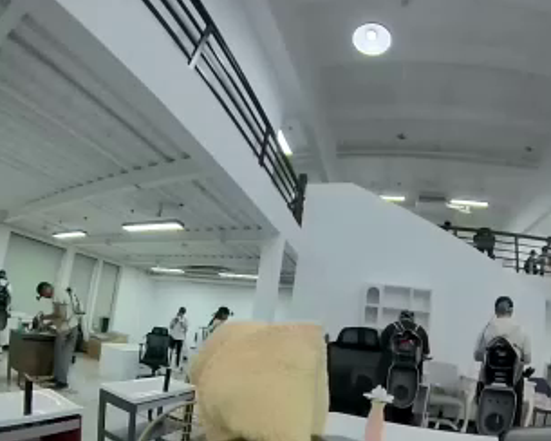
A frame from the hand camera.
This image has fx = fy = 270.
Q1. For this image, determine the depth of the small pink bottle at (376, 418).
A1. Depth: 0.65 m.

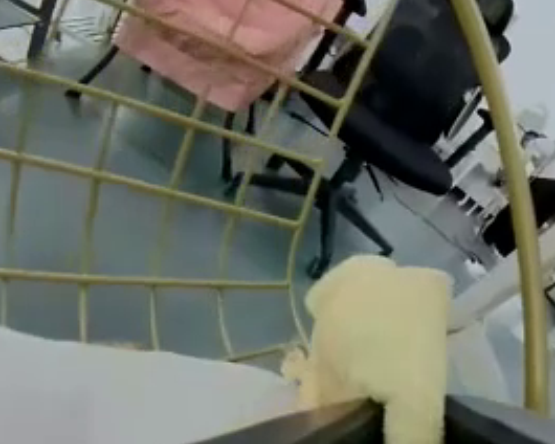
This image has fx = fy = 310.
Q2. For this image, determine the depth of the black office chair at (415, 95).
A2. Depth: 1.08 m.

